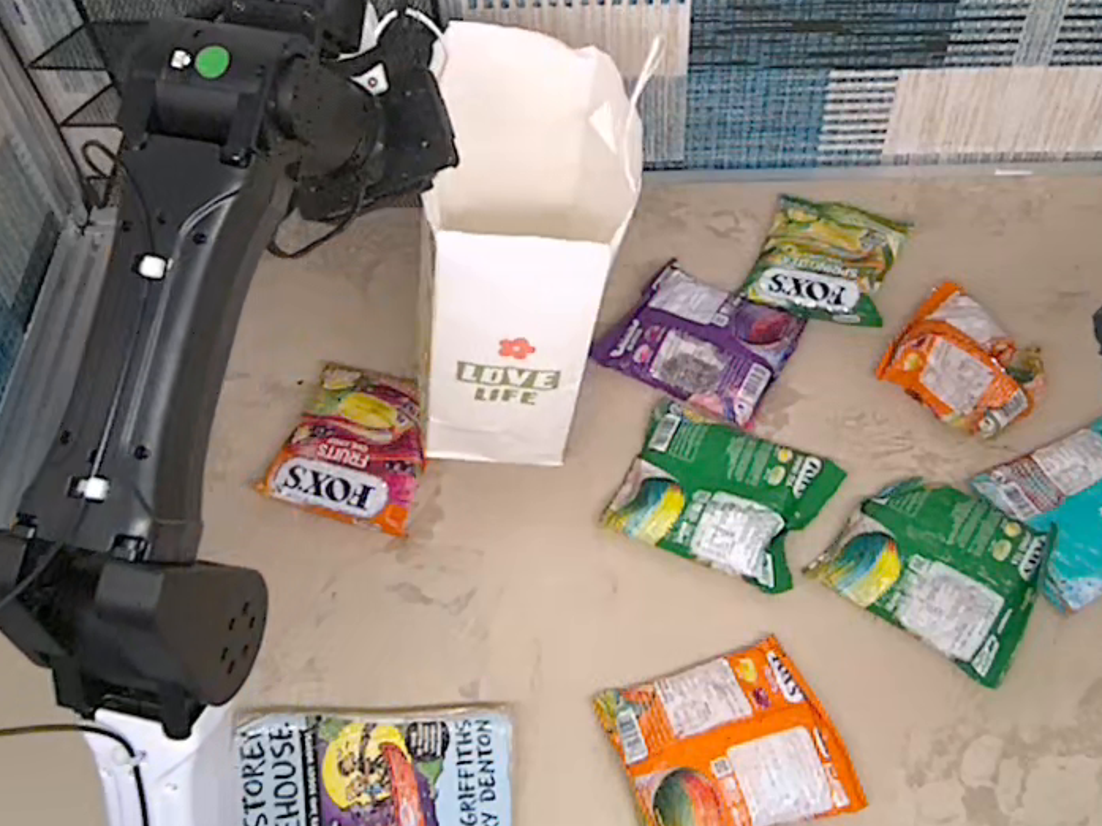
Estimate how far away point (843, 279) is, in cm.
110.3
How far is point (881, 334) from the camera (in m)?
1.104
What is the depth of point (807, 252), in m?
1.138
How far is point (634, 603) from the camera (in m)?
0.948
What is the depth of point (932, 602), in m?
0.918
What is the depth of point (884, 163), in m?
1.288
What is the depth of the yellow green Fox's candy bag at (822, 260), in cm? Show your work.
Endpoints: (764, 240), (881, 279)
True size ≈ 11.7 cm
Size in the image = √((881 − 764)² + (279 − 240)²) = 123 px
Focal length ≈ 1200 px
Distance from the camera = focal length × true size / size in the image = 1200 × 11.7 / 123 = 114.1 cm
